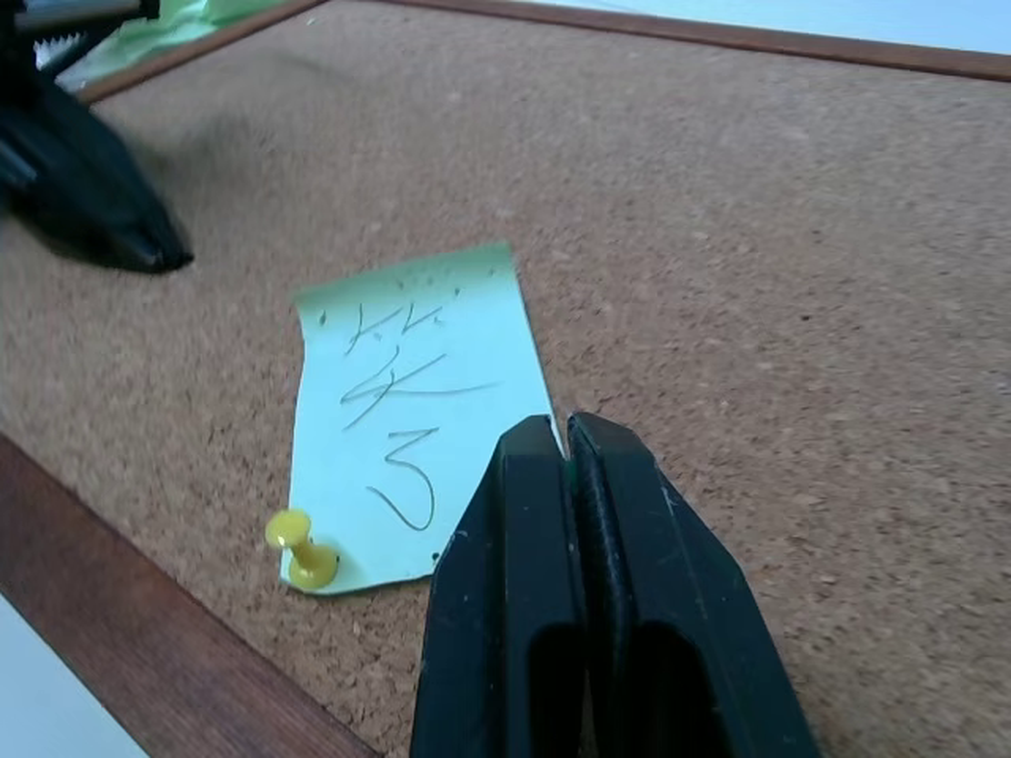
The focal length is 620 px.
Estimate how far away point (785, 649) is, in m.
0.089
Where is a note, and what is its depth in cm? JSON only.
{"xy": [422, 367], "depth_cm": 13.4}
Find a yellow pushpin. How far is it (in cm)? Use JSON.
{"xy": [313, 561], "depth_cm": 9.8}
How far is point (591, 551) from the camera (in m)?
0.071
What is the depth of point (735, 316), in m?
0.137
